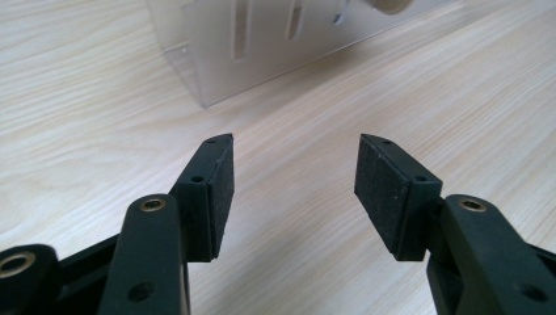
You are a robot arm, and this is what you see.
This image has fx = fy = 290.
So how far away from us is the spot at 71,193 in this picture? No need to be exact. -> The camera is 15 centimetres from the spot at 71,193.
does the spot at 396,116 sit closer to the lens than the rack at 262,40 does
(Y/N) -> N
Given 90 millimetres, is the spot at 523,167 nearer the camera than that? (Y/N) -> N
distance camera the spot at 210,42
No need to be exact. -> Maybe 15 centimetres.
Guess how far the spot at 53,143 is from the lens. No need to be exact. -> Close to 16 centimetres.
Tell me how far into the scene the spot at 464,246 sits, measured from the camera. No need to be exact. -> The camera is 6 centimetres from the spot at 464,246.
